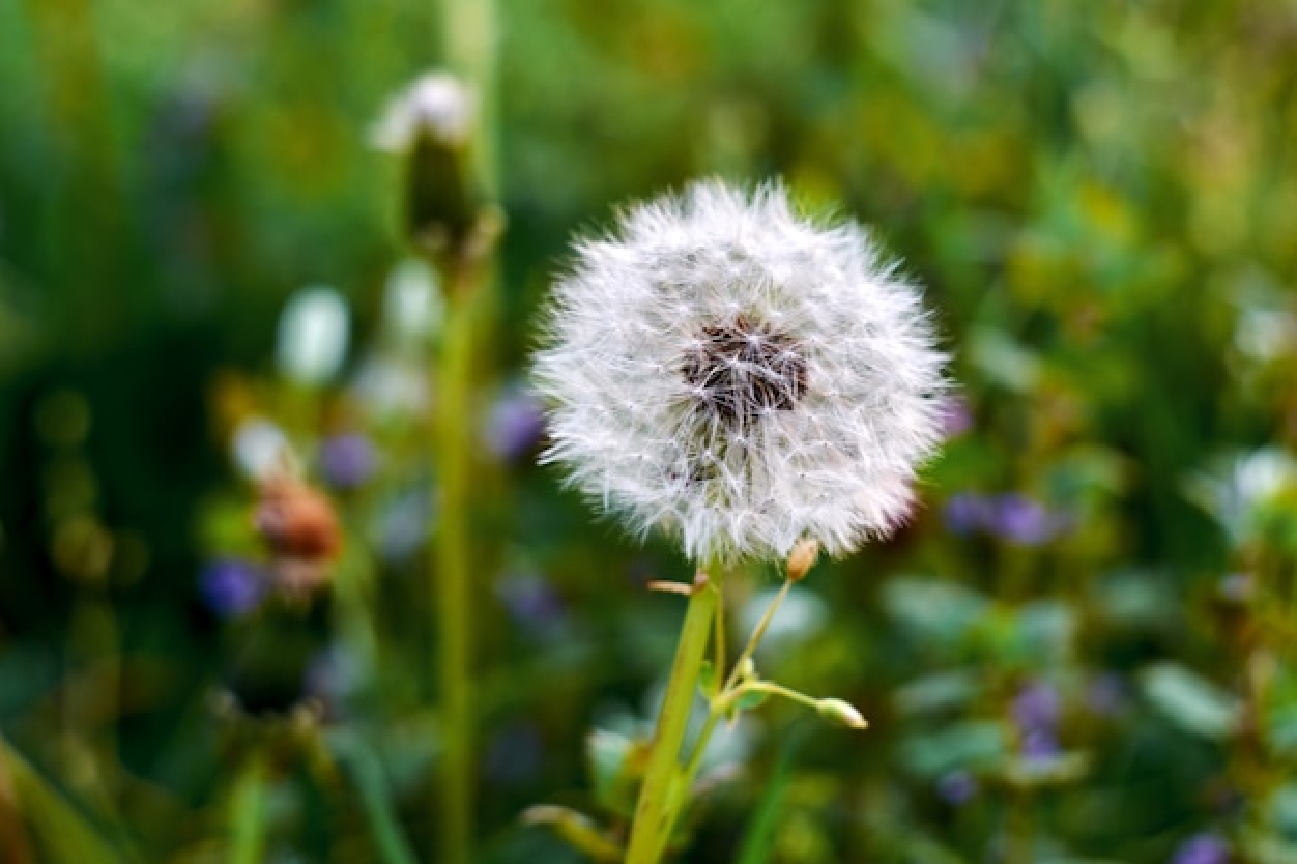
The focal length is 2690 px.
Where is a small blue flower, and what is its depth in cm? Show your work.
Position in the image: (1024, 521)
Endpoints: (993, 512), (1061, 529)
Apparent size = sqrt((1061 - 993)^2 + (529 - 512)^2) = 70 px
True size ≈ 1.1 cm
Depth = focal length * true size / apparent size = 2690 * 1.1 / 70 = 42.3 cm
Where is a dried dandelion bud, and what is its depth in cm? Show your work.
Position in the image: (436, 160)
Endpoints: (425, 75), (448, 253)
Apparent size = sqrt((448 - 425)^2 + (253 - 75)^2) = 179 px
True size ≈ 2.5 cm
Depth = focal length * true size / apparent size = 2690 * 2.5 / 179 = 37.6 cm
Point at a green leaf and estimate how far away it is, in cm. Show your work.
Position in the image: (1192, 701)
Endpoints: (1142, 674), (1237, 726)
Apparent size = sqrt((1237 - 1142)^2 + (726 - 674)^2) = 108 px
True size ≈ 1.5 cm
Depth = focal length * true size / apparent size = 2690 * 1.5 / 108 = 37.4 cm
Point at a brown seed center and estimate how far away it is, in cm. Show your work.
Position in the image: (744, 371)
Endpoints: (684, 367), (804, 376)
Apparent size = sqrt((804 - 684)^2 + (376 - 367)^2) = 120 px
True size ≈ 1.3 cm
Depth = focal length * true size / apparent size = 2690 * 1.3 / 120 = 29.1 cm
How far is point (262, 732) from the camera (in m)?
0.354
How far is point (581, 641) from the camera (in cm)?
45.5
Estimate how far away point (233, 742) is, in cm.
35.6
